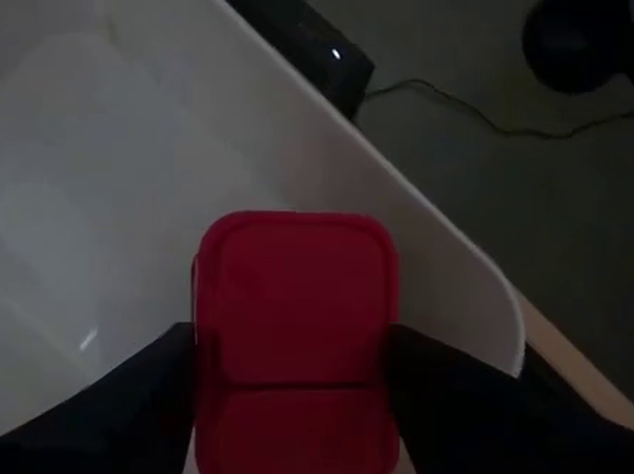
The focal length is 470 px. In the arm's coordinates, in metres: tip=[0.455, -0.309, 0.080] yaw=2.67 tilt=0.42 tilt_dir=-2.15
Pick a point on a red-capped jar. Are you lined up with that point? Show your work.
Red-capped jar: at (296, 352)
Going straight down, the gripper lands at: (299, 340)
Gap right in the picture ≈ -0.001 m
Gap up in the picture ≈ -0.003 m
Picture right, in the arm's axes = (cos(yaw), sin(yaw)) = (cos(2.67), sin(2.67)) = (-0.891, 0.454)
Picture up, in the arm's axes = (-sin(yaw), cos(yaw)) = (-0.454, -0.891)
Move = gap right * picture right + gap up * picture up = -0.001 * (-0.891, 0.454) + (-0.003) * (-0.454, -0.891) = (0.002, 0.002) m
Goal = tip + move = (0.455, -0.309) + (0.002, 0.002) = (0.457, -0.307) m
Distance to move = sqrt(0.002^2 + 0.002^2) = 0.003 m
Lined up (within 0.02 m)? 0.003 < 0.02, so yes
